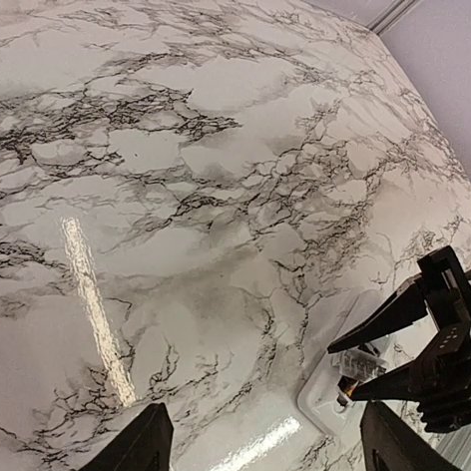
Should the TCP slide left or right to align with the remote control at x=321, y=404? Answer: Right.
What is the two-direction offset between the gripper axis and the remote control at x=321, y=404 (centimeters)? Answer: 4.0 centimeters to the right, 10.1 centimeters down.
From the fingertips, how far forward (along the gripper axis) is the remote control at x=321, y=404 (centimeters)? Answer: 8.9 centimeters.
